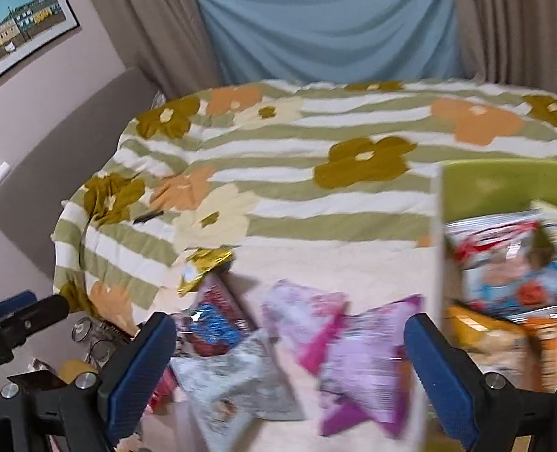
dist the blue cloth at pixel column 326, row 27 to the green box at pixel column 528, row 184: 129.7 centimeters
dist pixel column 368, row 172 to pixel column 331, row 147: 17.9 centimeters
dist pixel column 269, row 367 to pixel column 46, row 119: 143.1 centimeters
